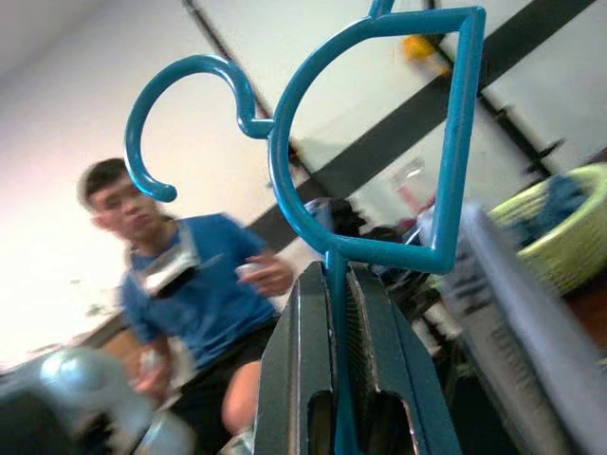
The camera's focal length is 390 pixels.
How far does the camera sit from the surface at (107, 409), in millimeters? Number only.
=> 298
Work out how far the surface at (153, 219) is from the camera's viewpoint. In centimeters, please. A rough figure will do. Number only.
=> 106
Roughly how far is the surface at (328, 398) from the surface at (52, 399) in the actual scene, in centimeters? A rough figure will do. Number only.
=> 30
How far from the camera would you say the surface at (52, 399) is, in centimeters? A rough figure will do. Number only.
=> 28
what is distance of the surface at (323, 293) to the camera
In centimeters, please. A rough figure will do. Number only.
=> 8
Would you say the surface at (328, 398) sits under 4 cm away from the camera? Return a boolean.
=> False
